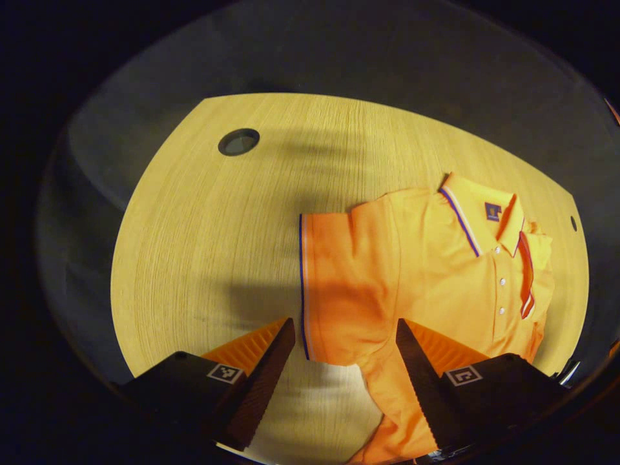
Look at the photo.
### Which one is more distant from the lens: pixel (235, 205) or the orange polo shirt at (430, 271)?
pixel (235, 205)

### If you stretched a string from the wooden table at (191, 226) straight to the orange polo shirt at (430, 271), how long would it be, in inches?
10.4 in

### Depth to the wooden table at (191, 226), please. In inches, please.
8.2 in

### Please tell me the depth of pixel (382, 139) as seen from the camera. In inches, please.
10.0 in

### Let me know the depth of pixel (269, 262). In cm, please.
19.5 cm

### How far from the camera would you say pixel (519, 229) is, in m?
0.193 m

